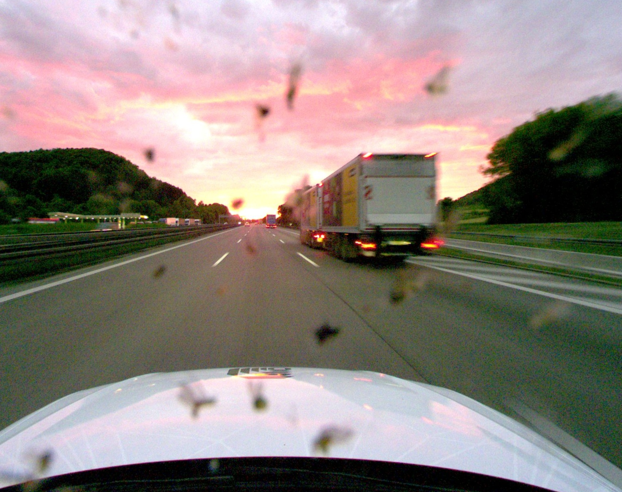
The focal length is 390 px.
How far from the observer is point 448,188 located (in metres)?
12.5

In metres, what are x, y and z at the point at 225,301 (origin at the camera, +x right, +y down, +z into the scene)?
(-1.79, 1.10, 7.84)

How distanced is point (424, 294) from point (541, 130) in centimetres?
8130

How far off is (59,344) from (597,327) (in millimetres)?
7437

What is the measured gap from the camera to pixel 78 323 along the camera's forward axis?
19.2 feet

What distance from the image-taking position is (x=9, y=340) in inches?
193

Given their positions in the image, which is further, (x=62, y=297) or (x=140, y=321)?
(x=62, y=297)

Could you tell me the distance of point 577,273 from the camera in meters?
13.2

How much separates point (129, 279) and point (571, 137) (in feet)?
242

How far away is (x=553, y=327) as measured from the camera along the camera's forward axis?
20.7 feet

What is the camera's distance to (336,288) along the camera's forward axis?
9477mm

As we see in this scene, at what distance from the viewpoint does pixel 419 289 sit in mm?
9503

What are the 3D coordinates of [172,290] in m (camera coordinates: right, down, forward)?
(-3.32, 1.05, 8.97)

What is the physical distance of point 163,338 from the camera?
520 cm

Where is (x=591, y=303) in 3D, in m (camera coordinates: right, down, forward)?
(5.16, 1.03, 8.35)

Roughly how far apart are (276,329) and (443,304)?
354 cm

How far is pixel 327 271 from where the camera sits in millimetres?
13220

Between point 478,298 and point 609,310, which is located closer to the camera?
point 609,310

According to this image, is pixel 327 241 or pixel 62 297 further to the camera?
pixel 327 241

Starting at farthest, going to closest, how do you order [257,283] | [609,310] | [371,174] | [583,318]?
[371,174]
[257,283]
[609,310]
[583,318]

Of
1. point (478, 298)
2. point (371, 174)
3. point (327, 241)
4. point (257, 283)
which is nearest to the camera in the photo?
point (478, 298)

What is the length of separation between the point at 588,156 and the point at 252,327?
69455mm

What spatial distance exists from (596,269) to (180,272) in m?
13.7
